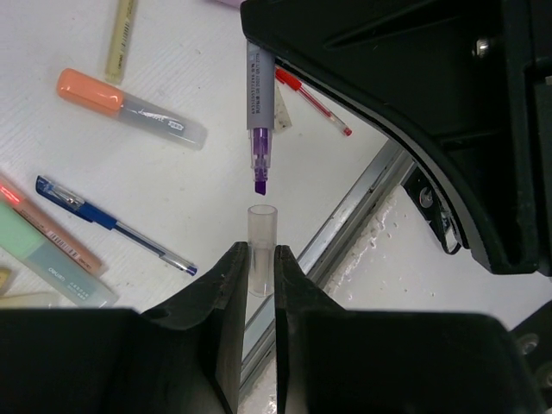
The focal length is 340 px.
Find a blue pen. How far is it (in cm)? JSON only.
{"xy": [65, 198], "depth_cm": 26.0}
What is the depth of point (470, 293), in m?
0.54
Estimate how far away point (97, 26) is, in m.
0.27
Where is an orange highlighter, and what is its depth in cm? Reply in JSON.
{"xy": [84, 90], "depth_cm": 25.4}
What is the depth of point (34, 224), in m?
0.25
